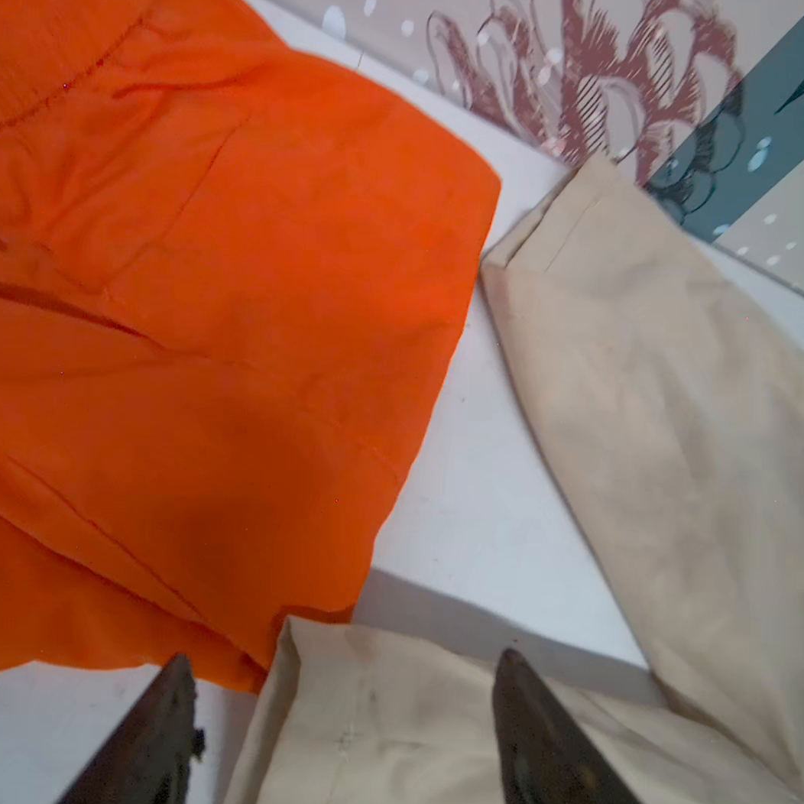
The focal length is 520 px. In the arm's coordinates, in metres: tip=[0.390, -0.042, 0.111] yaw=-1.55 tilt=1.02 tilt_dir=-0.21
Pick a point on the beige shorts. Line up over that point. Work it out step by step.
Beige shorts: pixel (407, 734)
Spot straight below the gripper: (251, 682)
Error right in the image ~ 0.047 m
Error up in the image ~ -0.013 m
Image right, in the arm's axes = (cos(yaw), sin(yaw)) = (cos(-1.55), sin(-1.55)) = (0.021, -1.000)
Image up, in the arm's axes = (-sin(yaw), cos(yaw)) = (1.000, 0.021)
Move = error right * image right + error up * image up = 0.047 * (0.021, -1.000) + (-0.013) * (1.000, 0.021) = (-0.012, -0.047) m
New position = tip + move = (0.390, -0.042) + (-0.012, -0.047) = (0.378, -0.089) m
Distance to move = sqrt((-0.012)**2 + (-0.047)**2) = 0.049 m
Lined up before moving (within 0.02 m)? 0.049 >= 0.02, so no
